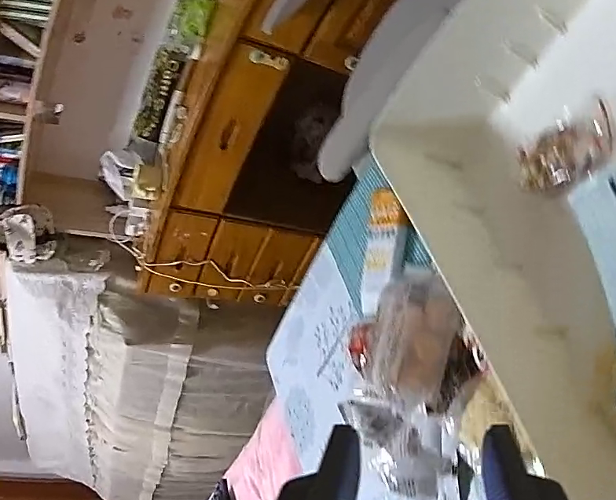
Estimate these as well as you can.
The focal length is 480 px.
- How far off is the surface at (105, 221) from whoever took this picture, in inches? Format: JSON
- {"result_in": 63.6}
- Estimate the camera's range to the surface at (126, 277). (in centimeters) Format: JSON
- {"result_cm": 157.7}
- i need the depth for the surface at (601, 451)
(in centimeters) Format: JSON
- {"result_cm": 20.2}
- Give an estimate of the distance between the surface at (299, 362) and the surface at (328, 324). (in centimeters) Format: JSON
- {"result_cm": 7.9}
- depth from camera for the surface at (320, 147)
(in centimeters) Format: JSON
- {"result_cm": 164.4}
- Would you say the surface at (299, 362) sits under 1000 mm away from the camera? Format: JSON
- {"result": true}
